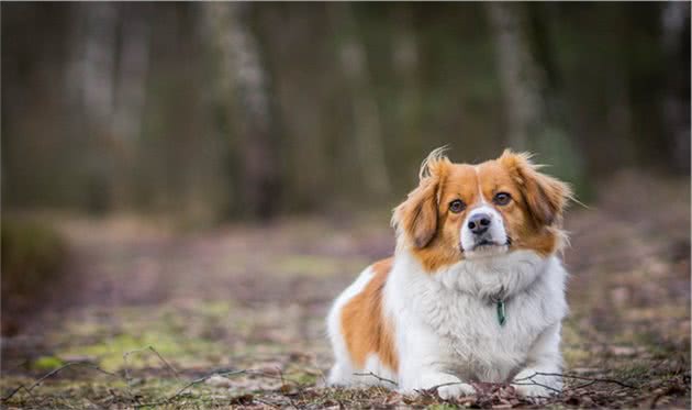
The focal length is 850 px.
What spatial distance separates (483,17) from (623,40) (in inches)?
121

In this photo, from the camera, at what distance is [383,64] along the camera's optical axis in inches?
750

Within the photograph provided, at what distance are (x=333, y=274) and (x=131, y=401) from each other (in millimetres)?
6571

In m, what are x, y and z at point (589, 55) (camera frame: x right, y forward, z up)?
(5.33, 18.72, 3.27)

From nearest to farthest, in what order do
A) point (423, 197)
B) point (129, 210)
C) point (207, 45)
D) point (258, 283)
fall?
point (423, 197), point (258, 283), point (207, 45), point (129, 210)

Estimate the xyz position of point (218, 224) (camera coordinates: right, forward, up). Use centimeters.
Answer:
(-256, 1712, -40)

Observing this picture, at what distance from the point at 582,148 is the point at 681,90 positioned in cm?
260

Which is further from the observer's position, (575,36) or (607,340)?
(575,36)

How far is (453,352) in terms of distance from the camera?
476 centimetres

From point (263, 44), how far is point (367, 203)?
3965mm

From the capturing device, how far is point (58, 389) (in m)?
5.92

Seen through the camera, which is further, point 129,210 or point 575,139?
point 129,210

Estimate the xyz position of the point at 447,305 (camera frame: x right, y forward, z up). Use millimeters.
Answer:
(574, 4832, -565)

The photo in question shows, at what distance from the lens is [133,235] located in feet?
59.0

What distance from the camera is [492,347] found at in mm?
4723

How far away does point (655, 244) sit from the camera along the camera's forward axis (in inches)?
406

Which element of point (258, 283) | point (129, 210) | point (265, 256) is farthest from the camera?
point (129, 210)

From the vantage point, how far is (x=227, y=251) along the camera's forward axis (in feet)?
47.3

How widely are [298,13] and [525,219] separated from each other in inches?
652

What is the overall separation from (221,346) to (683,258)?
504 cm

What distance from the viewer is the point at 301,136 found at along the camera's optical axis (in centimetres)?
1942

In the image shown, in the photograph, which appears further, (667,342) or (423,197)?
(667,342)

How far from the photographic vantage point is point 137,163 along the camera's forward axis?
858 inches
